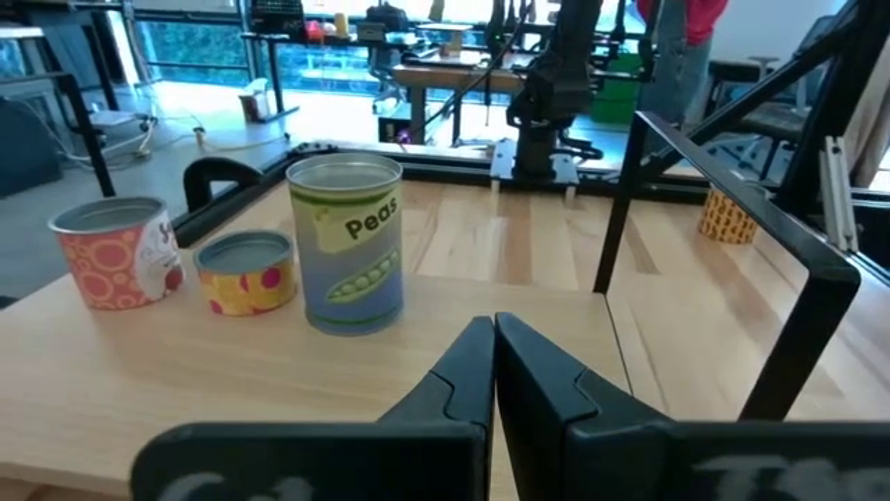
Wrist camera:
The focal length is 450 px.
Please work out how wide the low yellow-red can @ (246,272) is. 5.7 cm
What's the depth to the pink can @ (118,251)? 28.1 cm
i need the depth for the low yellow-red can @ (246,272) 29.0 cm
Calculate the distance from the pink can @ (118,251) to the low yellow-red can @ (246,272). 7.9 cm
